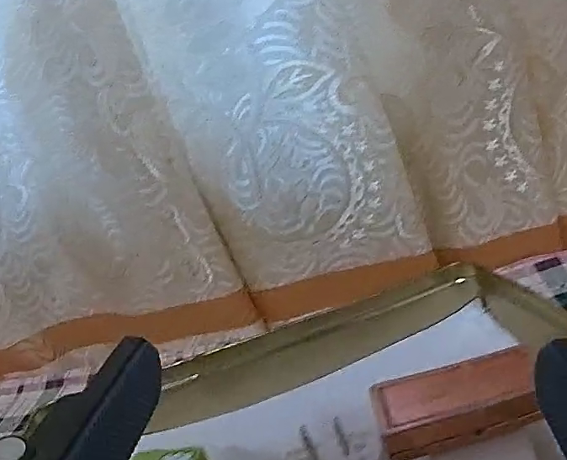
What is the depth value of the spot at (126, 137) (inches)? 14.1 in.
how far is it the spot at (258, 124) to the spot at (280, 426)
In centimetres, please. 19.9 cm.
